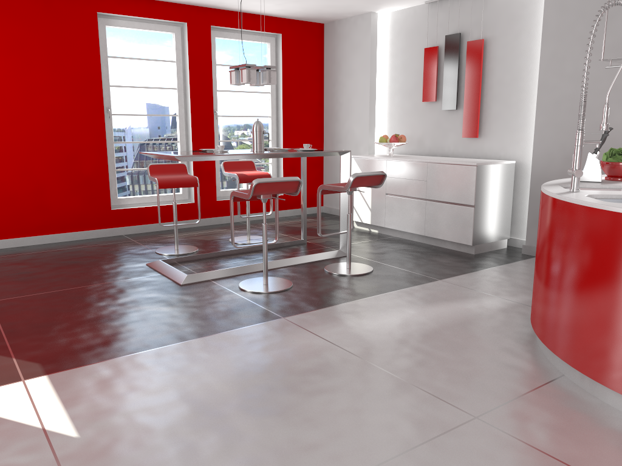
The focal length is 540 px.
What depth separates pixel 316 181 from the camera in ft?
25.2

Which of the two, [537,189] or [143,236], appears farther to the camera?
[143,236]

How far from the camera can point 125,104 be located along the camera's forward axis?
240 inches

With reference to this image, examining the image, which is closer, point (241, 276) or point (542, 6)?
point (241, 276)

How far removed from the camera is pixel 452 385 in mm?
2561

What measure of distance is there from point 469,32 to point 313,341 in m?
4.15

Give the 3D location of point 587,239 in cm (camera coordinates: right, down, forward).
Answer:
(124, 3, 241)

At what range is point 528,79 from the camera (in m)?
5.23

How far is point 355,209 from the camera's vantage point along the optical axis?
21.4ft

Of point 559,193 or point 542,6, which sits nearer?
point 559,193

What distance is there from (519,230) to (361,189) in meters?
1.83

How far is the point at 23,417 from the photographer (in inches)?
89.9

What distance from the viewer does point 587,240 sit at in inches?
94.9

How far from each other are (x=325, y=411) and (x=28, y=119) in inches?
184

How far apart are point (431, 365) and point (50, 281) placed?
3.11 metres

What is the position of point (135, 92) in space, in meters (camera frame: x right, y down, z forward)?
(-2.00, -1.60, 6.14)

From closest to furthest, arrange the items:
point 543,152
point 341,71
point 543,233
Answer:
point 543,233, point 543,152, point 341,71

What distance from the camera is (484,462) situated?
1974 mm

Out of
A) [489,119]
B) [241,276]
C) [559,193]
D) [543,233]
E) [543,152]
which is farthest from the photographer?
[489,119]

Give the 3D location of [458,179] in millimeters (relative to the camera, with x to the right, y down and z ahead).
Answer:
(1428, -513, 5201)

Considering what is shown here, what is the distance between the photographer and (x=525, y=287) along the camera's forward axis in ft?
13.5

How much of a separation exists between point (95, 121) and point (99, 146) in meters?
0.27

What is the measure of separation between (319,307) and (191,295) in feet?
3.17
